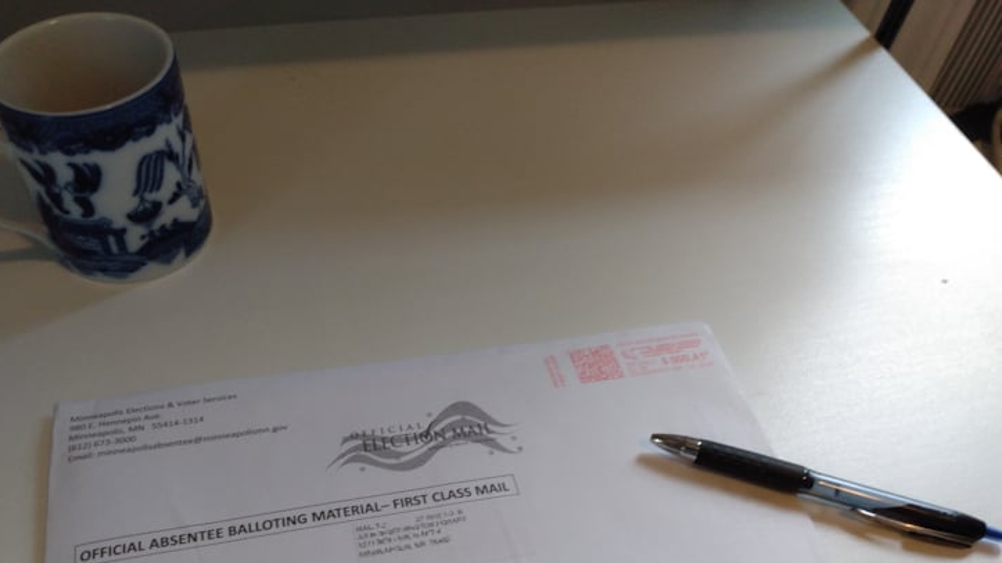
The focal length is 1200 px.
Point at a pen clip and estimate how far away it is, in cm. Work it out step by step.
Position in the image: (915, 529)
Edge pixels: (853, 510), (973, 544)
Size in pixels = √((973 - 853)² + (544 - 510)²) = 125 px
Real size ≈ 4.4 cm
Distance = focal length · real size / size in pixels = 1200 · 4.4 / 125 = 42.2 cm
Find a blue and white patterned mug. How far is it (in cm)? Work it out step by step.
Position in the image: (96, 143)
Edge pixels: (38, 24), (157, 273)
Size in pixels = √((157 - 38)² + (273 - 24)²) = 276 px
Real size ≈ 10.7 cm
Distance = focal length · real size / size in pixels = 1200 · 10.7 / 276 = 46.5 cm
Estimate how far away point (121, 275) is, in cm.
49.2
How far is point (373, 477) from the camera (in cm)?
43.3
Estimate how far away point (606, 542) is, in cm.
41.8
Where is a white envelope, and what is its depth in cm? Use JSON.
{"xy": [398, 530], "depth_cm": 41.9}
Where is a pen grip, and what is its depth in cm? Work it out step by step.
Position in the image: (753, 468)
Edge pixels: (699, 452), (808, 483)
Size in pixels = √((808 - 699)² + (483 - 452)²) = 113 px
Real size ≈ 4.1 cm
Distance = focal length · real size / size in pixels = 1200 · 4.1 / 113 = 43.5 cm
